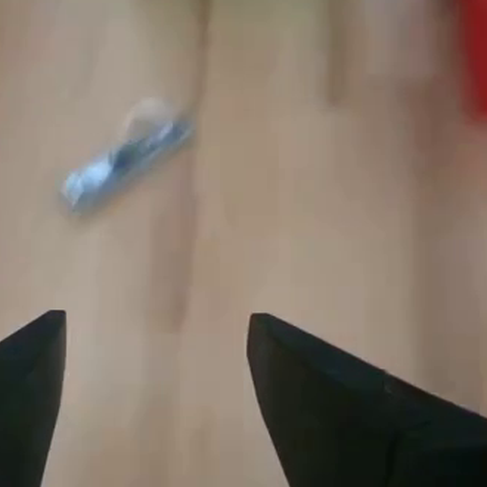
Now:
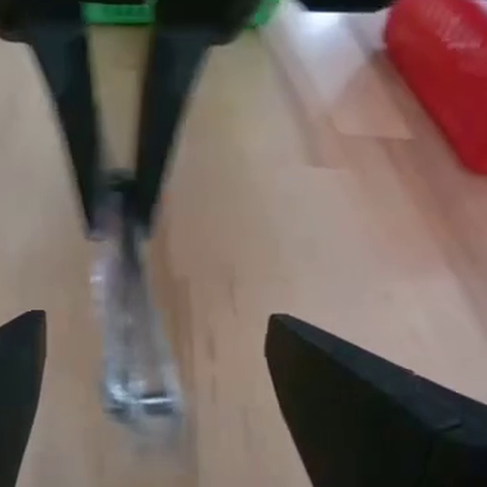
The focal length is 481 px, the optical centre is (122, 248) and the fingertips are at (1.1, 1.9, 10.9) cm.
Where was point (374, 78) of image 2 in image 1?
[426, 12]
